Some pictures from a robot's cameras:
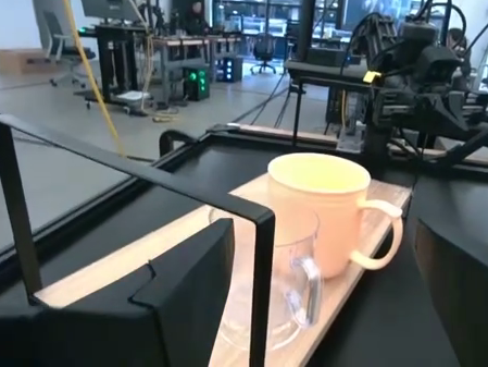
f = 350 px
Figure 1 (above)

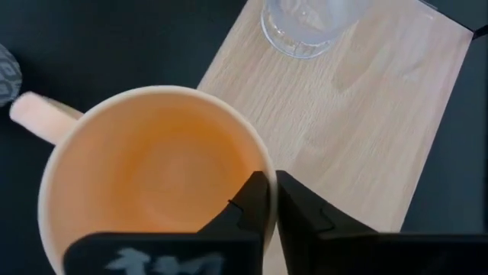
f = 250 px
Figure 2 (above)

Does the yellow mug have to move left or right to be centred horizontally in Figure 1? left
